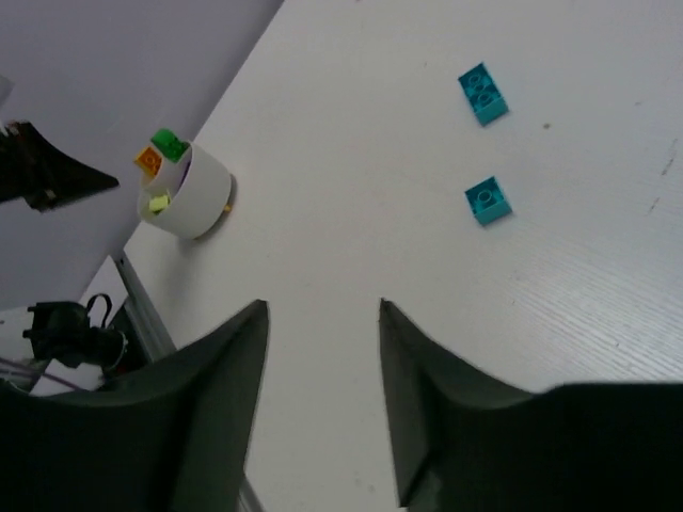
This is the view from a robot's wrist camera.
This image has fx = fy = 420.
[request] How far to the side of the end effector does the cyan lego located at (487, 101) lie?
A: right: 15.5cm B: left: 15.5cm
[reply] A
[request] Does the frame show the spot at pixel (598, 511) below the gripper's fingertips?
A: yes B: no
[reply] A
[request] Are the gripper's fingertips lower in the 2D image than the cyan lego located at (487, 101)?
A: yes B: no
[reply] A
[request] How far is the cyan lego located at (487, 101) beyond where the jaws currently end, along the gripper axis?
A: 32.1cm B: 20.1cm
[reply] A
